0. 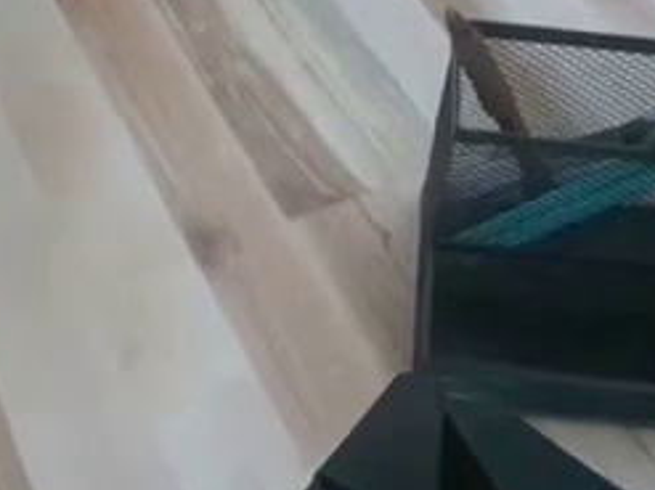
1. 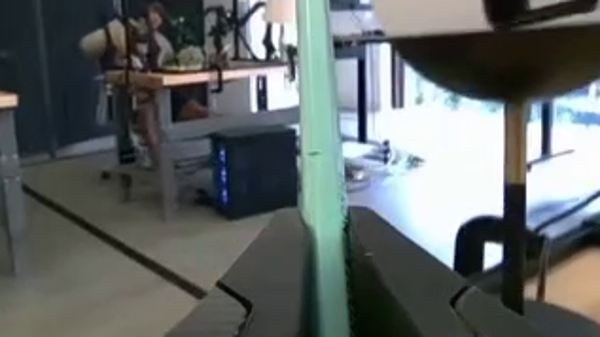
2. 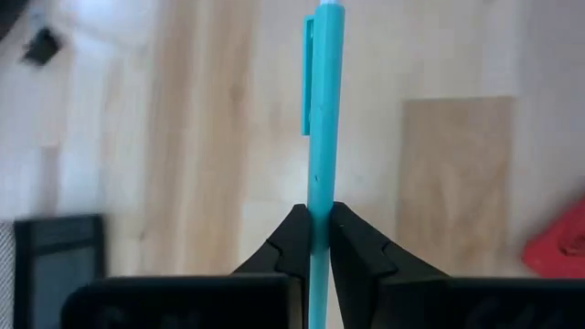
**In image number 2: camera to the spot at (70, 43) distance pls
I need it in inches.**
9.6 inches

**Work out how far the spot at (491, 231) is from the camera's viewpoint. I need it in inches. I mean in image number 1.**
26.8 inches

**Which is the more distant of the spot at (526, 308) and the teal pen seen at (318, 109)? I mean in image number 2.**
the teal pen seen at (318, 109)

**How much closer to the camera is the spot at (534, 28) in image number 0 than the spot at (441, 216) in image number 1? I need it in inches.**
121.4 inches

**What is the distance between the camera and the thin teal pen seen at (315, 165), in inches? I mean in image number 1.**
4.0 inches

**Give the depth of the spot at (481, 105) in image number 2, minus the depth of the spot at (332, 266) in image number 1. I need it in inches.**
1.6 inches

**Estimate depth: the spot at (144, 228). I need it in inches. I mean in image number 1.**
133.8 inches

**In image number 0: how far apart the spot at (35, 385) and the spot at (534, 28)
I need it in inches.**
8.6 inches

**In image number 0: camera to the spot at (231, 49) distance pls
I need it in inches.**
16.5 inches

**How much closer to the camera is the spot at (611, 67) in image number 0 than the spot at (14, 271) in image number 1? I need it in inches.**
99.0 inches

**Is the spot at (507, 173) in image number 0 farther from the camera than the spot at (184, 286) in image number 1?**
no

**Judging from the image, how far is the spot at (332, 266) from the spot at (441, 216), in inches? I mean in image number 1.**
133.3 inches

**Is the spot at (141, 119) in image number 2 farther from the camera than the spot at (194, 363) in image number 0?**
no

